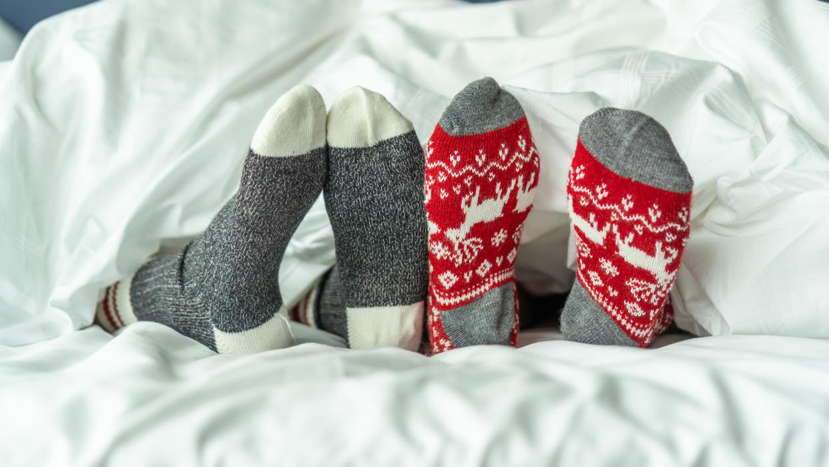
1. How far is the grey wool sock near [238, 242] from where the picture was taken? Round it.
78 cm
